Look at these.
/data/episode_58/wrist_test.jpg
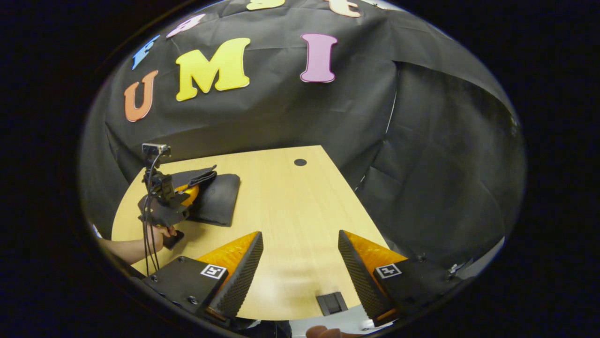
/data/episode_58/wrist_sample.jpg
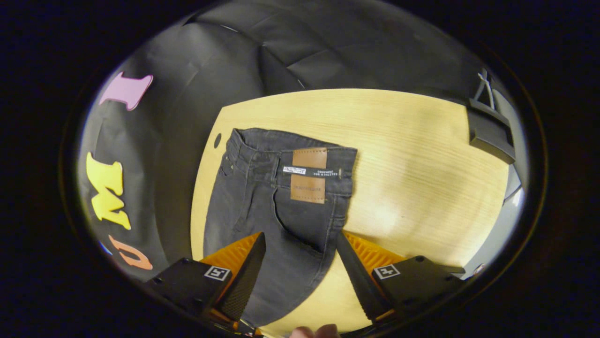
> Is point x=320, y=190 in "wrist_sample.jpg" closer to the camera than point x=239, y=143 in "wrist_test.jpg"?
Yes
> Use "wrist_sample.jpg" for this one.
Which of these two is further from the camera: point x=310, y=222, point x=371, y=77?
point x=371, y=77
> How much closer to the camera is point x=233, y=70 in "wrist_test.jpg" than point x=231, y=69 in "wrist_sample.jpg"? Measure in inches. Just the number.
3.2
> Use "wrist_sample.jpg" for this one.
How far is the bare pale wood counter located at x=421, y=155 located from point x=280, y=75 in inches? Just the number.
28.2
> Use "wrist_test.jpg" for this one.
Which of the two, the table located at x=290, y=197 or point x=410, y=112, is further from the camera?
point x=410, y=112
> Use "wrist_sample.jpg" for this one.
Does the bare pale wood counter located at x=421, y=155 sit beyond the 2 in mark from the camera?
Yes
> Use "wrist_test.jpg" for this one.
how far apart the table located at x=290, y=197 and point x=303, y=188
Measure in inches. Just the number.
2.3
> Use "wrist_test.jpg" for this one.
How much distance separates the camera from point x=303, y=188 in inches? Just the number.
19.4
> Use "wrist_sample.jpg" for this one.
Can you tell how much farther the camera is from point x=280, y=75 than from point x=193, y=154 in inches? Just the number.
3.4
